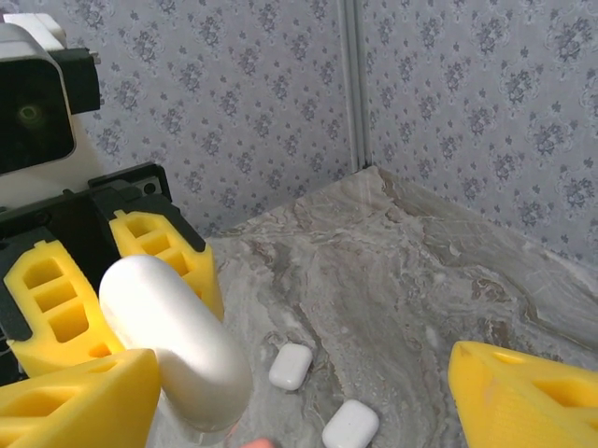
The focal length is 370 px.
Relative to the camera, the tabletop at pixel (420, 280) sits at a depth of 55.5 cm.
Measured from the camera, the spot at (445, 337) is 46.8 cm away.
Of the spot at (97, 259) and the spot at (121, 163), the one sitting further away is the spot at (121, 163).
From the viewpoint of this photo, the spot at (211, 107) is 70.2 cm away.
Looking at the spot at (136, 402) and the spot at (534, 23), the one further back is the spot at (534, 23).
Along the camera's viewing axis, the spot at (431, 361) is 44.4 cm out.
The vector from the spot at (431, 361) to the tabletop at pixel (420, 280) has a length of 14.1 cm.
